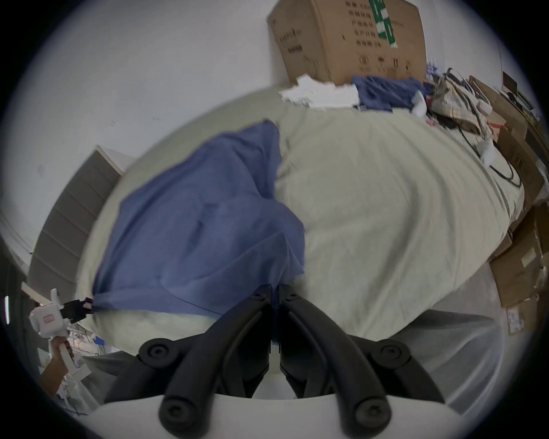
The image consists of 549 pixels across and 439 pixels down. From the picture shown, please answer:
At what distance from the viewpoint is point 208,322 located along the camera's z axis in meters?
0.165

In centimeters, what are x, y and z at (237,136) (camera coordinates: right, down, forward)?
(-8.5, -19.3, 33.8)

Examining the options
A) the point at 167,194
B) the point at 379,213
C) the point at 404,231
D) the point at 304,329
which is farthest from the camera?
the point at 167,194

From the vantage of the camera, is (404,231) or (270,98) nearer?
(404,231)

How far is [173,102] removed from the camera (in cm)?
74.9

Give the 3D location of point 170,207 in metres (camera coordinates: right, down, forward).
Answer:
(-0.212, -0.027, 0.288)

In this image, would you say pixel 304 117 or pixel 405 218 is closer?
pixel 405 218

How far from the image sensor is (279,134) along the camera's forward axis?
33.5 centimetres

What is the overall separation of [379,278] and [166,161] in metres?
0.709

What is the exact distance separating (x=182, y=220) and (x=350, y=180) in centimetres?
28.1

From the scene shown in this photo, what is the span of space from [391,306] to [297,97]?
24.48 inches

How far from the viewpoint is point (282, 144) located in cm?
31.7

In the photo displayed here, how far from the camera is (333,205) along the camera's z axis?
20.3 cm

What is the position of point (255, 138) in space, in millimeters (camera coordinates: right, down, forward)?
(-41, -174, 317)

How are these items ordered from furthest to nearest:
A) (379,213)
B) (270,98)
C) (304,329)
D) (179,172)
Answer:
(270,98), (179,172), (379,213), (304,329)

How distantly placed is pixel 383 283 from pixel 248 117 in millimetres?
590

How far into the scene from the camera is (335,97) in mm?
360

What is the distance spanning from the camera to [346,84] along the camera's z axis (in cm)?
39.7

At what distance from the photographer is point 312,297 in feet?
0.493

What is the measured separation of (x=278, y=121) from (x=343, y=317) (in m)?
0.457

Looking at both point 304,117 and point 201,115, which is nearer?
point 304,117

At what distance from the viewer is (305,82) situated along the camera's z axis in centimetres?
46.4

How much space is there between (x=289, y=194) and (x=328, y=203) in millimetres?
59
